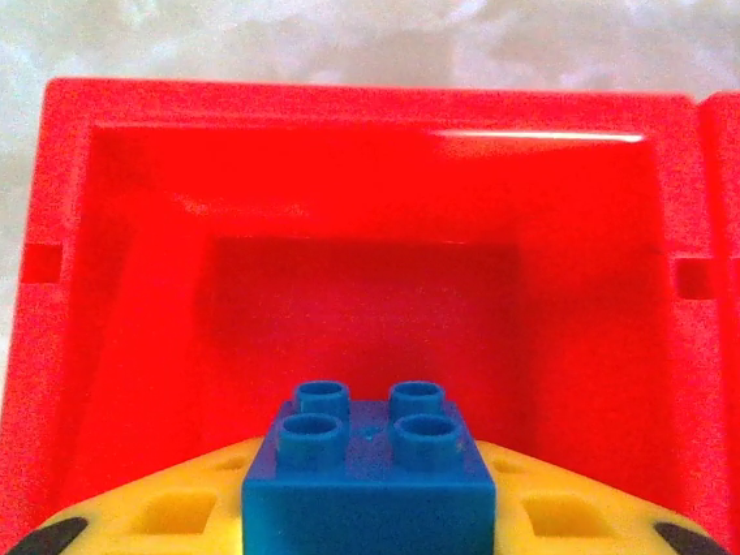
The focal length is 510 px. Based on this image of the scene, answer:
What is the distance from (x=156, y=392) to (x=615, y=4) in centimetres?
19.9

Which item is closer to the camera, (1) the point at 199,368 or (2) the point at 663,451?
(2) the point at 663,451

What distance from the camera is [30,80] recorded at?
177 mm

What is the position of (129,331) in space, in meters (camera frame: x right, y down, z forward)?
(-0.051, 0.011, 0.107)

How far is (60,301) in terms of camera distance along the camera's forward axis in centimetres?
8.5

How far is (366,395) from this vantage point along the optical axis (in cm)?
15.8

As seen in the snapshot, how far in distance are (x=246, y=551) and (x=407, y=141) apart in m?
0.072

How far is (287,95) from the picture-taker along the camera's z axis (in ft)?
0.304

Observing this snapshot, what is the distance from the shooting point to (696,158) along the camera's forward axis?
0.299 ft

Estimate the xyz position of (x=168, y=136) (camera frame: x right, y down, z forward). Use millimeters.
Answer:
(-37, -26, 93)

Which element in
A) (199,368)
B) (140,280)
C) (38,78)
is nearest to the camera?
(140,280)

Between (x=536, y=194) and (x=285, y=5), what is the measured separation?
12.3 centimetres

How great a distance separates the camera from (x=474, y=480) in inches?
2.58

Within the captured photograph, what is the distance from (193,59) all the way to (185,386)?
4.51 inches

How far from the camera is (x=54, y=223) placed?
3.44 inches

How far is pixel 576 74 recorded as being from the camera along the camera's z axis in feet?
0.590

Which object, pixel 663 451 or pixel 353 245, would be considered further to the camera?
pixel 353 245

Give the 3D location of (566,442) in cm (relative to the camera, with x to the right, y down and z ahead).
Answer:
(4.9, 4.1, 12.7)

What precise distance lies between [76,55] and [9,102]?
28 mm

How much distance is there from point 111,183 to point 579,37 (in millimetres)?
165

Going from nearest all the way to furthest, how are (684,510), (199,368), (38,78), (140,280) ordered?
1. (684,510)
2. (140,280)
3. (199,368)
4. (38,78)

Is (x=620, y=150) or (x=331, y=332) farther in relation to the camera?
(x=331, y=332)

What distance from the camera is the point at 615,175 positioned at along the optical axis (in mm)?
100
